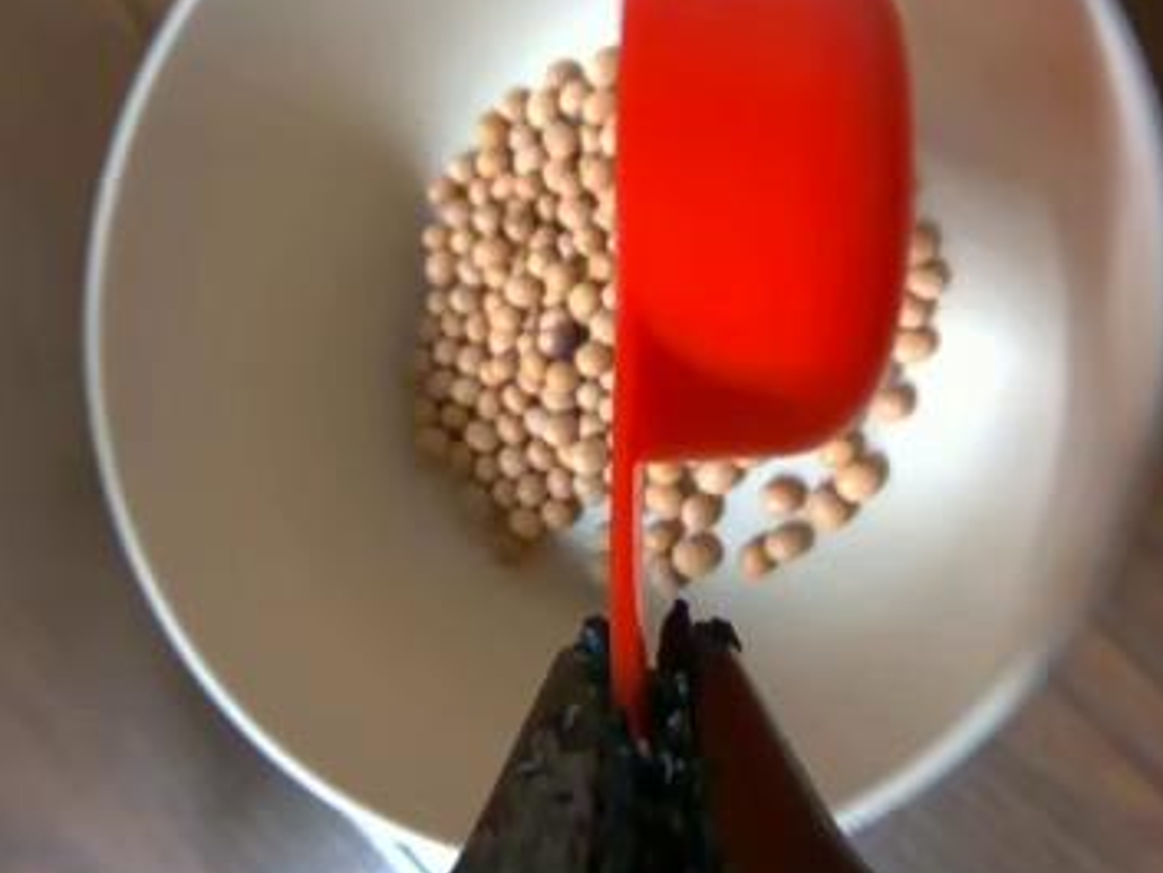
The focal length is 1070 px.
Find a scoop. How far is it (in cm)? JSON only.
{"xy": [762, 222], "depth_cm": 9.4}
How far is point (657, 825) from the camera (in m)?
0.07
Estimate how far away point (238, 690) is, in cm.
16.8
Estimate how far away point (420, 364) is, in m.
0.23
